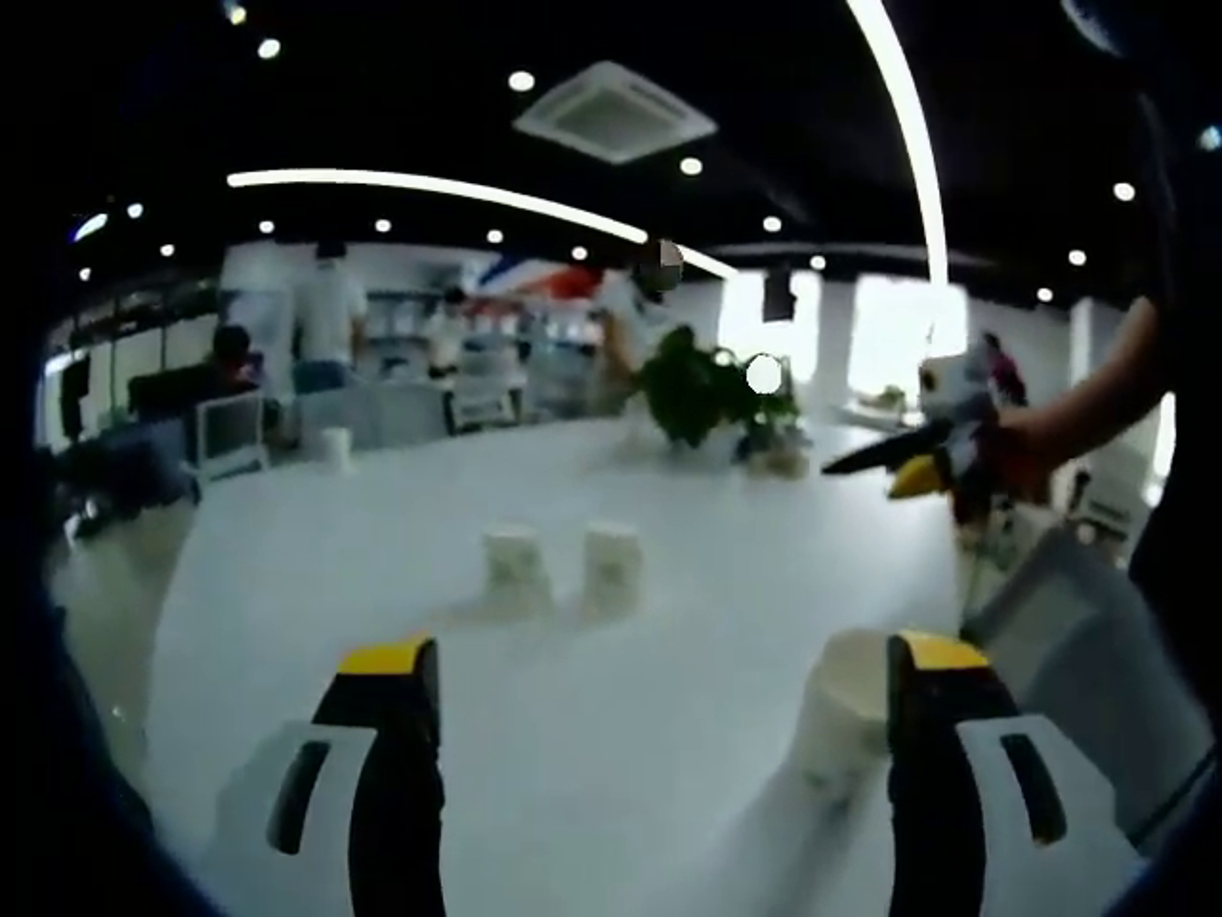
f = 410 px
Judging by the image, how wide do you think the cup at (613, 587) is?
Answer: 0.054 m wide.
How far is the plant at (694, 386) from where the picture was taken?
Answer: 0.830 m.
